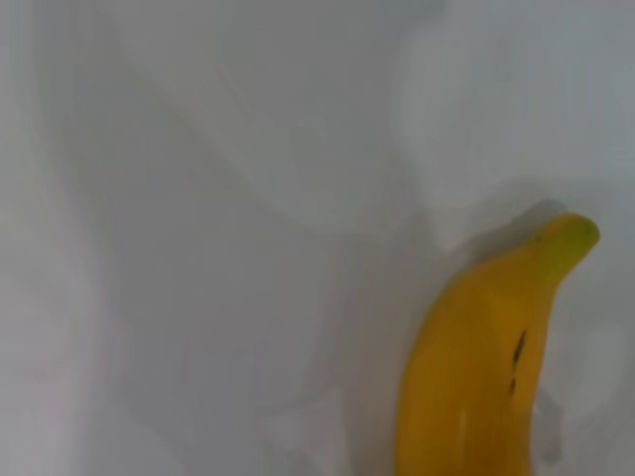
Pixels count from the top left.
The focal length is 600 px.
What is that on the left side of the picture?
It's a plain, pale grey-white surface with soft shadows across it.
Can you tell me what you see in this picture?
A single banana lies at the lower right on a pale, greyish-white surface, partly cut off by the bottom edge of the picture.
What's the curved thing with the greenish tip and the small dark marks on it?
That's a banana.
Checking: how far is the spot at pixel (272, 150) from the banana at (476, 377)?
~0.086 meters
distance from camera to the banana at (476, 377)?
~0.170 meters
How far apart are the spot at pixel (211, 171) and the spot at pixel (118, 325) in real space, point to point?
~0.048 meters
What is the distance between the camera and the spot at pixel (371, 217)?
~0.182 meters
